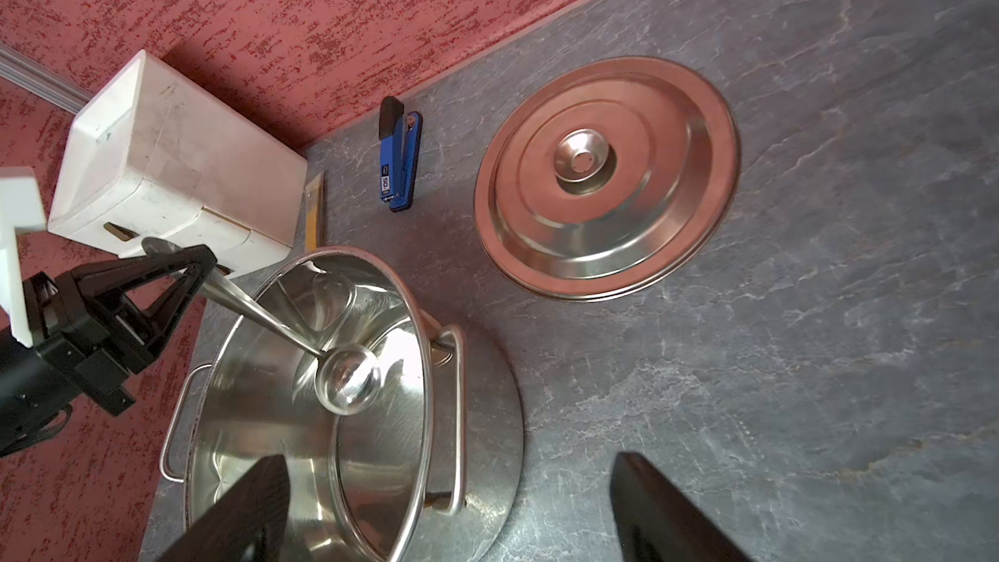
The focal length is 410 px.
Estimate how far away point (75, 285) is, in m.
0.258
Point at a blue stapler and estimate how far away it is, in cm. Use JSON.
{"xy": [400, 127], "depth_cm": 57.9}
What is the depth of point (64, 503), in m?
0.612
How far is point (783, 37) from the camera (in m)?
0.370
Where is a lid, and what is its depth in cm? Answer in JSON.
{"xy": [605, 183], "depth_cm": 39.7}
